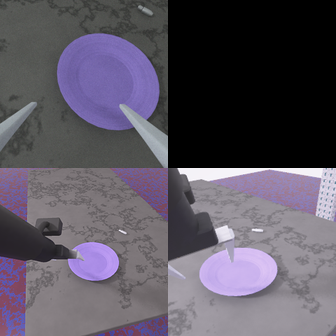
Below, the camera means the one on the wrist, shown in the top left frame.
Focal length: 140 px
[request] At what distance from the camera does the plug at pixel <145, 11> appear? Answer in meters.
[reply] 0.392 meters
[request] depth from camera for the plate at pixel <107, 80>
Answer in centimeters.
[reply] 28.7 centimeters
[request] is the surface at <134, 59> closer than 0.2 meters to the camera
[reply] nope
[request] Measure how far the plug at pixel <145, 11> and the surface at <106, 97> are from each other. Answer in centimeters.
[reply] 28.1 centimeters
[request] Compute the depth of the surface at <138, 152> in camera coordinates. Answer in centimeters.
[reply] 24.9 centimeters
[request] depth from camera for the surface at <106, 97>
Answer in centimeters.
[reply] 27.2 centimeters
